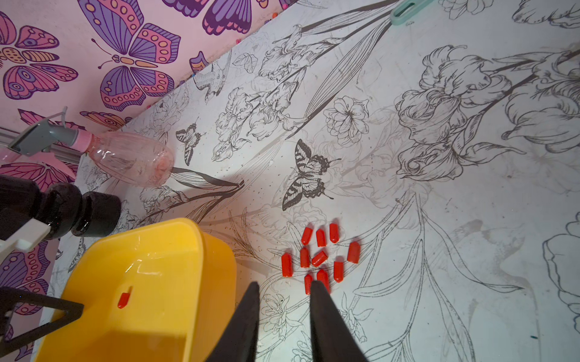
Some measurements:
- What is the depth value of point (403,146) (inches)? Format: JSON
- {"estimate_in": 8}
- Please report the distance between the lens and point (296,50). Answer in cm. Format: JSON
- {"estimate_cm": 33}
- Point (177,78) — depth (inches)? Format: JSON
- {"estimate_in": 20}
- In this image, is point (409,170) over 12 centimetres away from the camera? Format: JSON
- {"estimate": true}
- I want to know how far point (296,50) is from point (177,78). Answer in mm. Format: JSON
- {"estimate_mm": 333}
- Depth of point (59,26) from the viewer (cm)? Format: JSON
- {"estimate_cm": 38}
